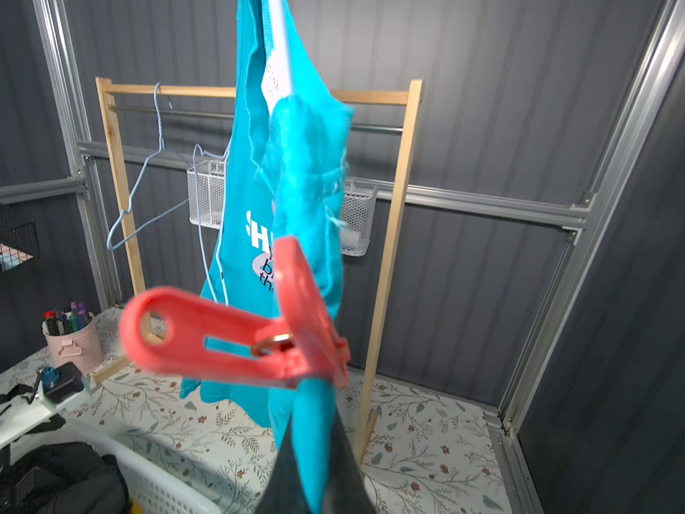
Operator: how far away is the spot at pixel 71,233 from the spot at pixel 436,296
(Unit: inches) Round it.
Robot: 39 inches
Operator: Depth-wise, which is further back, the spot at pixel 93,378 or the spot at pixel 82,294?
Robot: the spot at pixel 82,294
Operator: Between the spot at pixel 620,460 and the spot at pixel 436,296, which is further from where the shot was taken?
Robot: the spot at pixel 436,296
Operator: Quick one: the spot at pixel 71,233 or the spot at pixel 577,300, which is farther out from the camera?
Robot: the spot at pixel 71,233
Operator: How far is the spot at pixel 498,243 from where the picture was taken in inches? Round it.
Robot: 24 inches
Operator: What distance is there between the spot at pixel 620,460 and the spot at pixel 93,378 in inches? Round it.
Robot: 38 inches
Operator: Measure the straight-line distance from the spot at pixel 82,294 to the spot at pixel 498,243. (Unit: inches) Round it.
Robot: 45 inches
